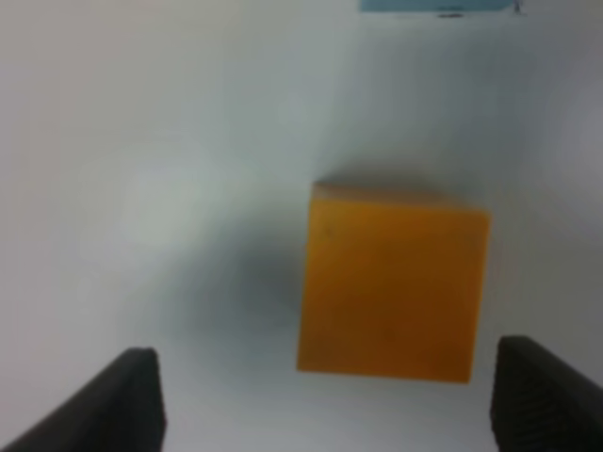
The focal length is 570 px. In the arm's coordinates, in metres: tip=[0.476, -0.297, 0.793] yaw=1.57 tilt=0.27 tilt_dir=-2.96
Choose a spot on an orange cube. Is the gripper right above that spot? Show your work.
Orange cube: pixel (391, 287)
Spot straight below the gripper: (321, 356)
Offset right in the image ~ 0.016 m
Offset up in the image ~ 0.017 m
Image right, in the arm's axes = (cos(yaw), sin(yaw)) = (cos(1.57), sin(1.57)) = (0.001, 1.000)
Image up, in the arm's axes = (-sin(yaw), cos(yaw)) = (-1.000, 0.001)
Move = offset right * image right + offset up * image up = 0.016 * (0.001, 1.000) + 0.017 * (-1.000, 0.001) = (-0.017, 0.016) m
Goal = tip + move = (0.476, -0.297) + (-0.017, 0.016) = (0.459, -0.281) m
Distance to move = sqrt((-0.017)**2 + 0.016**2) = 0.023 m
Lined up (within 0.02 m)? 0.023 >= 0.02, so no
